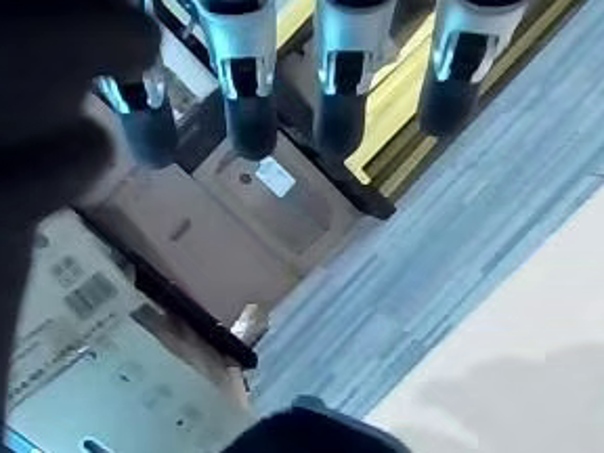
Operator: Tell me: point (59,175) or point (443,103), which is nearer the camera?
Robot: point (59,175)
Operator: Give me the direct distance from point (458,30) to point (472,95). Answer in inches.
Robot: 0.8 in
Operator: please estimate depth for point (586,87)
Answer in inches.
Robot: 54.5 in
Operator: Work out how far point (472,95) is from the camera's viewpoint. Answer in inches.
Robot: 6.2 in
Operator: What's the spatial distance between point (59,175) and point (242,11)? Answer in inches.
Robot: 3.3 in
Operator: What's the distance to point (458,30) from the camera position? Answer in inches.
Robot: 5.6 in
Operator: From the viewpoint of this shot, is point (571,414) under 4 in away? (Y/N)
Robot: N
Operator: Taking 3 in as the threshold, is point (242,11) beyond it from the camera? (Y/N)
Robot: Y
